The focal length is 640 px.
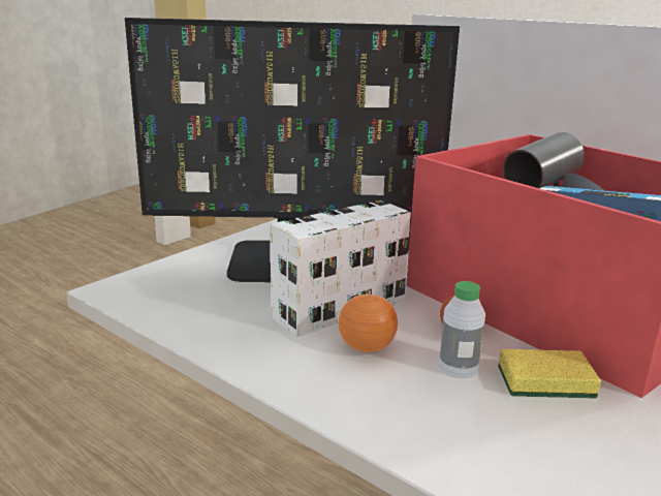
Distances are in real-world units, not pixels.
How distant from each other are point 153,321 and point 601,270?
0.614 meters

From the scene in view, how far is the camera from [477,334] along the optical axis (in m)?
0.796

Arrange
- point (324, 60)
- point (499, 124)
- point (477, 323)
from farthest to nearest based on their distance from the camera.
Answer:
point (499, 124), point (324, 60), point (477, 323)

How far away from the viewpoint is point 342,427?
0.719m

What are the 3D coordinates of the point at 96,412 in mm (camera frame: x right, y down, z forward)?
(-769, 542, 2106)

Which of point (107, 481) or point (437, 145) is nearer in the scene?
point (437, 145)

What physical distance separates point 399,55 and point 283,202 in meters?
0.307

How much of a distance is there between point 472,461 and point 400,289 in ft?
1.211

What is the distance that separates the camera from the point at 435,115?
104.7cm

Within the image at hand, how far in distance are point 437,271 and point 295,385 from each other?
1.077 ft

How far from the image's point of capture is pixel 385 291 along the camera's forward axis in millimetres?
984

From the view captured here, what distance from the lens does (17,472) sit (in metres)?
1.840

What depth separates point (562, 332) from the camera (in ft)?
2.796

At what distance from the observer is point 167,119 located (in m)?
1.042

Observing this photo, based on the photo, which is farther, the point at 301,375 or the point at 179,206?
the point at 179,206

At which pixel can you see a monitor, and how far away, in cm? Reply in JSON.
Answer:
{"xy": [284, 117], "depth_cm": 104.4}

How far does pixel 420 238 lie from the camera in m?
1.017

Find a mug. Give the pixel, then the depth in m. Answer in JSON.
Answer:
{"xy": [551, 158], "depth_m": 0.991}

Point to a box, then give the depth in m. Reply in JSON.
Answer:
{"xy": [336, 262], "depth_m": 0.903}

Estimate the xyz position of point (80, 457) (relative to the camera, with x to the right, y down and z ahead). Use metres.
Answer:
(-0.746, 0.623, 1.907)

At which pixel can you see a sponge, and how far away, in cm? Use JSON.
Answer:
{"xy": [547, 373], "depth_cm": 78.3}
